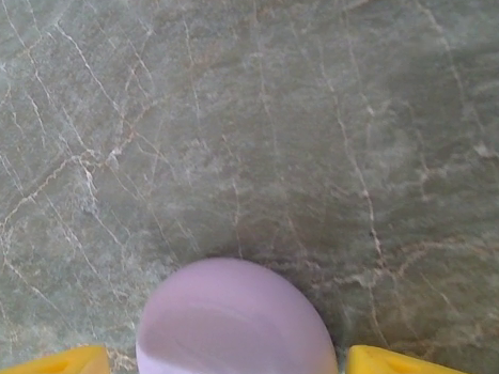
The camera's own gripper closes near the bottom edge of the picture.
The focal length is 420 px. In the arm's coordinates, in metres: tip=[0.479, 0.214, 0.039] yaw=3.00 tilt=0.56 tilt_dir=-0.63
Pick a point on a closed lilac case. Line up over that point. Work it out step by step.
Closed lilac case: pixel (237, 361)
Spot straight below the gripper: (227, 364)
Gap right in the image ≈ 0.006 m
Gap up in the image ≈ 0.004 m
Image right, in the arm's axes = (cos(yaw), sin(yaw)) = (cos(3.00), sin(3.00)) = (-0.990, 0.141)
Image up, in the arm's axes = (-sin(yaw), cos(yaw)) = (-0.141, -0.990)
Move = gap right × image right + gap up × image up = 0.006 × (-0.990, 0.141) + 0.004 × (-0.141, -0.990) = (-0.007, -0.003) m
Target = tip + move = (0.479, 0.214) + (-0.007, -0.003) = (0.472, 0.211) m
Distance to move = √((-0.007)² + (-0.003)²) = 0.008 m
Lined up already (within 0.02 m)? 0.008 < 0.02, so yes
